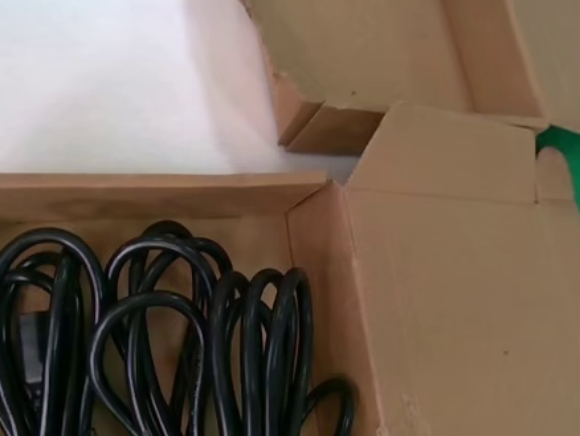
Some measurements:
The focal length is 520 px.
Operator: Would you say the point at 333,164 lies more than 61 cm from where the camera is? True or false?
Robot: false
Operator: I need to know: is the point at 125,249 over 50 cm from the camera? True or false?
Robot: false
Operator: Tell me how far into the scene the point at 98,305 sits, measured from the camera.
Robot: around 21.0 cm
